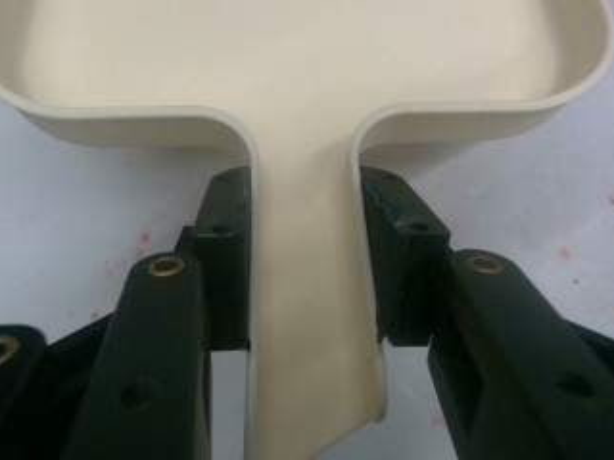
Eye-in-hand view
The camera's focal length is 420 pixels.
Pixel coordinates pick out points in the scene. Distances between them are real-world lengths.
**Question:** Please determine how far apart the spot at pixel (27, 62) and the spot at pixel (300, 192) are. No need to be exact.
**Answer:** 84 millimetres

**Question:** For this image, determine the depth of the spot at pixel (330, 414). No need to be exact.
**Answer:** 90 millimetres

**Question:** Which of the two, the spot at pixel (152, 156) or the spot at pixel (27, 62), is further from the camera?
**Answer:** the spot at pixel (152, 156)

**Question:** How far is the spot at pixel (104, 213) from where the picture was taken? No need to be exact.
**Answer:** 164 millimetres

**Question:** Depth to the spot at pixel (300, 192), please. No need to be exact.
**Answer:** 105 millimetres

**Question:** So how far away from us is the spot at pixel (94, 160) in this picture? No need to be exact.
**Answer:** 172 millimetres

